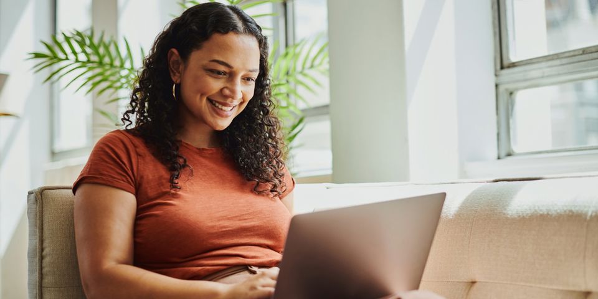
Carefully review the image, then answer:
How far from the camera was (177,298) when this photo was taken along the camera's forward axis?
1.09 metres

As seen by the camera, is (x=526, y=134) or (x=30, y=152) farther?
(x=30, y=152)

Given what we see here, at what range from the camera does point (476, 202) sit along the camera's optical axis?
1234mm

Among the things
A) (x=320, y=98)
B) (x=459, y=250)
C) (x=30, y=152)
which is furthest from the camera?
(x=30, y=152)

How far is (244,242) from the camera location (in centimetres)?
131

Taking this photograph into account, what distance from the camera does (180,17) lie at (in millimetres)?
1487

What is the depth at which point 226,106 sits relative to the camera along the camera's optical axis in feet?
4.80

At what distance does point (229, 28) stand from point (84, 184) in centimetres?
50

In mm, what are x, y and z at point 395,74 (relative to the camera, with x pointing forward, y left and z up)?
(1923, -311, 242)

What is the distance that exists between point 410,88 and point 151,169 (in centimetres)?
92

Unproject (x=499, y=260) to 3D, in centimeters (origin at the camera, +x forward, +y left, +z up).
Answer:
(115, -39, -21)

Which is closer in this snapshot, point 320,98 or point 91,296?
point 91,296

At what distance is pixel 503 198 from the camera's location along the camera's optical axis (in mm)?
1198

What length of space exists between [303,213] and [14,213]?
12.3 ft

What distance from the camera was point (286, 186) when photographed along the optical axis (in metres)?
1.58

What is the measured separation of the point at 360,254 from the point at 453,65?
1.20 m

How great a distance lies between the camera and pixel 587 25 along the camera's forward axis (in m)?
1.88

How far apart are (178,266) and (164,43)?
58cm

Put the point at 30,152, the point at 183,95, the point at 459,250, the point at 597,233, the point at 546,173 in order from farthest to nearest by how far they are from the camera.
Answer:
1. the point at 30,152
2. the point at 546,173
3. the point at 183,95
4. the point at 459,250
5. the point at 597,233

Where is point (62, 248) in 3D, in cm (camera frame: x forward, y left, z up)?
(130, 52, -22)

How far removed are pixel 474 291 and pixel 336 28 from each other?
121 centimetres

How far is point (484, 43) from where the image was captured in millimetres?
2086

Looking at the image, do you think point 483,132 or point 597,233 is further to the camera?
point 483,132
